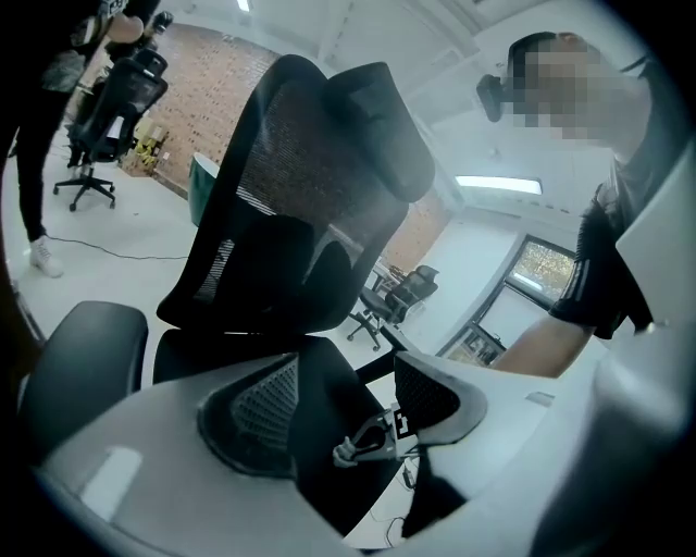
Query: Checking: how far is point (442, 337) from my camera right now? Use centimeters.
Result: Seen from the camera, point (442, 337) lies at a depth of 216.1cm.
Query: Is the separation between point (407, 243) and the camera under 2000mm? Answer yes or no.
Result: no
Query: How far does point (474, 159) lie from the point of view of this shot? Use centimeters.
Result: In camera coordinates, point (474, 159) has a depth of 171.9cm.
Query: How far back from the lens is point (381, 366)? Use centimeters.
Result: Point (381, 366) has a depth from the camera of 45.4cm.
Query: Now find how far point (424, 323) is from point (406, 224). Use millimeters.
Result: Measured point to point, point (406, 224) and point (424, 323) are 1730mm apart.
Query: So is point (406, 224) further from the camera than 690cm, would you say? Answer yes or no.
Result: no
